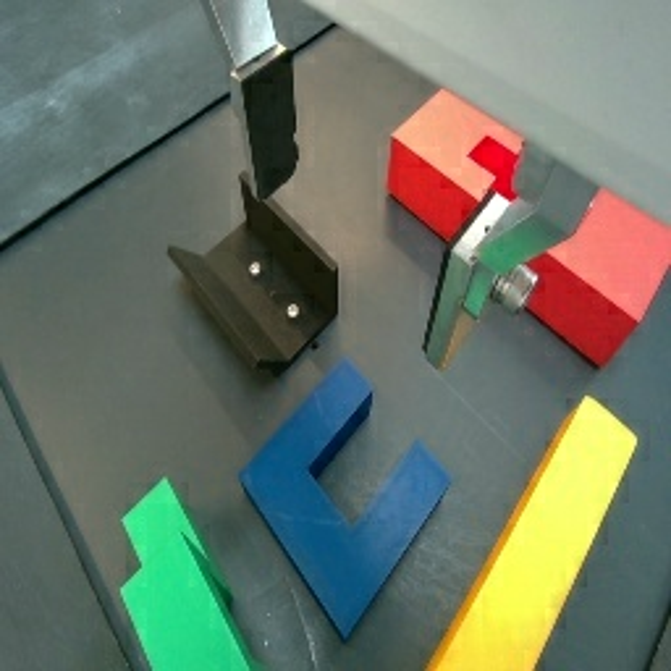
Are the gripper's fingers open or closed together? Open, spread apart
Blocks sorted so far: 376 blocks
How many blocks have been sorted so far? So far, 376 blocks have been sorted.
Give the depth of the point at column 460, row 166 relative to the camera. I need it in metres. 0.360 m.
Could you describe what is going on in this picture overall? A gripper with two metal fingers hangs over a dark grey surface. Coloured blocks in red, blue, green and yellow lie around a black angled bracket, with some of them cut off by the edges of the photo.
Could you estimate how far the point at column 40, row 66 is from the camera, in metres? 0.399 m.
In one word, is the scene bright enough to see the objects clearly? Yes
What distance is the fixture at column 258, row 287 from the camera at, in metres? 0.362 m.
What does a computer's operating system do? It manages the computer's hardware and lets other programs run on it.
